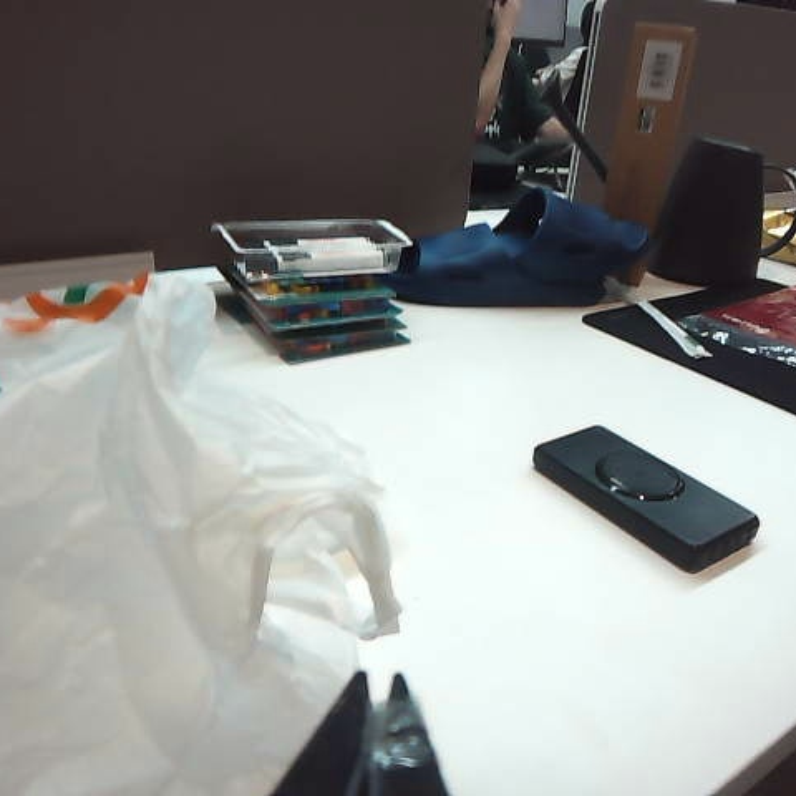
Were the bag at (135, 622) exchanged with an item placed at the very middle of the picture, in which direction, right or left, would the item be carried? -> left
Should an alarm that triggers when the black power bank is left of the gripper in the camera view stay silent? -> yes
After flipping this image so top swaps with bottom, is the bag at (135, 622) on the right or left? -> left
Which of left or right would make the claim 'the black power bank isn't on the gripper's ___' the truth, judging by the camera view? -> left
